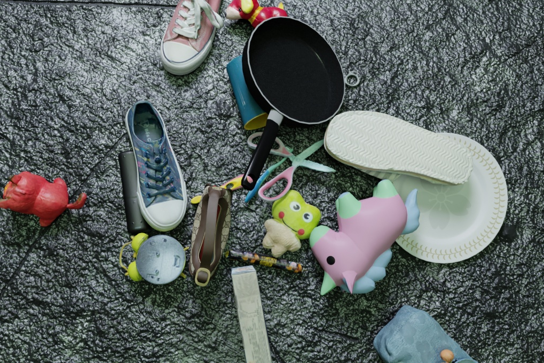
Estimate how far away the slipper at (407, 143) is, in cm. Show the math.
Edge pixels: (328, 125), (468, 177)
Actual span parallel to the image plane ≈ 26.8 cm
Apparent span = sqrt((468 - 328)^2 + (177 - 125)^2) = 149 px
Focal length ≈ 490 px
Distance from the camera = focal length * actual span / apparent span = 490 * 26.8 / 149 = 88.1 cm
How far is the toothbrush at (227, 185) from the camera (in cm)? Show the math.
Edge pixels: (191, 203), (242, 178)
Actual span parallel to the image plane ≈ 10.4 cm
Apparent span = sqrt((242 - 191)^2 + (203 - 178)^2) = 57 px
Distance from the camera = focal length * actual span / apparent span = 490 * 10.4 / 57 = 89.4 cm
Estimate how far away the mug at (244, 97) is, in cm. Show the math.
Edge pixels: (235, 57), (258, 128)
Actual span parallel to the image plane ≈ 13.7 cm
Apparent span = sqrt((258 - 235)^2 + (128 - 57)^2) = 75 px
Distance from the camera = focal length * actual span / apparent span = 490 * 13.7 / 75 = 89.5 cm
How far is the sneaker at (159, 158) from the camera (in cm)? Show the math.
Edge pixels: (146, 100), (167, 231)
Actual span parallel to the image plane ≈ 22.9 cm
Apparent span = sqrt((167 - 146)^2 + (231 - 100)^2) = 133 px
Distance from the camera = focal length * actual span / apparent span = 490 * 22.9 / 133 = 84.4 cm
